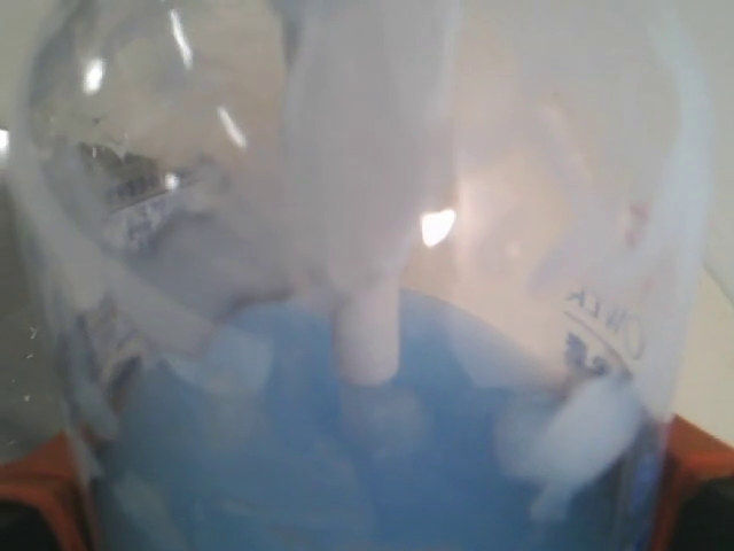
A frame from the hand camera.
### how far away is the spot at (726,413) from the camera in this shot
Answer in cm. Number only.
29.8

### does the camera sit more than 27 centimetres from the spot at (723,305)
Yes

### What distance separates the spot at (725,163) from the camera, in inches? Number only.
13.8

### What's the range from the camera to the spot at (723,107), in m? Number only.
0.352

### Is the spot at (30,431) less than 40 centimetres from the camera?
Yes

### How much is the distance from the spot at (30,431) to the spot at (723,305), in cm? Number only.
37.7

